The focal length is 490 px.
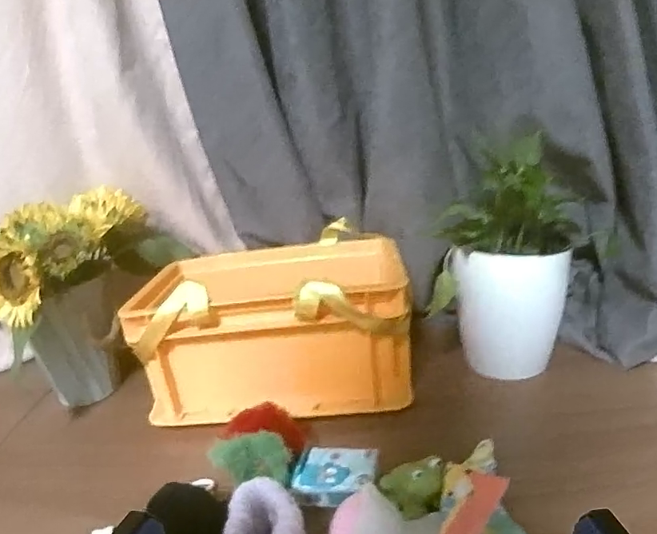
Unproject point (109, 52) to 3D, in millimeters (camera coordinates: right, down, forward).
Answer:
(-297, -305, 581)

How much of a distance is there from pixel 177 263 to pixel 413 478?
43.0cm

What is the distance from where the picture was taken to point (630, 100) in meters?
0.445

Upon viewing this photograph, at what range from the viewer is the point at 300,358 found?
0.483 m

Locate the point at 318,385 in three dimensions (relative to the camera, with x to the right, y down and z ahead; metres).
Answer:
(-0.011, 0.121, 0.494)

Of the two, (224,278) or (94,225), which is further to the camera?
(224,278)

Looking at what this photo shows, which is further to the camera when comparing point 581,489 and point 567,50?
point 567,50

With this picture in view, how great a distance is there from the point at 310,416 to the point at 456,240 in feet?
0.798

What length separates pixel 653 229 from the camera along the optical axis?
0.465m

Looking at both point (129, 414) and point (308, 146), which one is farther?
point (308, 146)

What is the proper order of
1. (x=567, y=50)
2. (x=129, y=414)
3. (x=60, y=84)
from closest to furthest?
(x=567, y=50) → (x=129, y=414) → (x=60, y=84)

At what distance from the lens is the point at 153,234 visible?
0.670 meters

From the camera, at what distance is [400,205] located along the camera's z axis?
620mm

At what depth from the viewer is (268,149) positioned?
62.5 centimetres

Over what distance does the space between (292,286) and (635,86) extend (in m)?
0.478

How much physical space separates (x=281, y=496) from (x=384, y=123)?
0.433 metres

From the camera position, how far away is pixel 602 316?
57.3 centimetres

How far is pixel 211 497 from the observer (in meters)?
0.341

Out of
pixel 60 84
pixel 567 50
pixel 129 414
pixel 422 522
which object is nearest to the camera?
pixel 422 522

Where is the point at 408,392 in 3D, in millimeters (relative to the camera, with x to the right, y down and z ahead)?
(84, 130, 496)

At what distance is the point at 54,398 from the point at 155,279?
9.99 inches

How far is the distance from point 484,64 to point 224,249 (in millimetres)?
437

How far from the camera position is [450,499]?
31.4cm
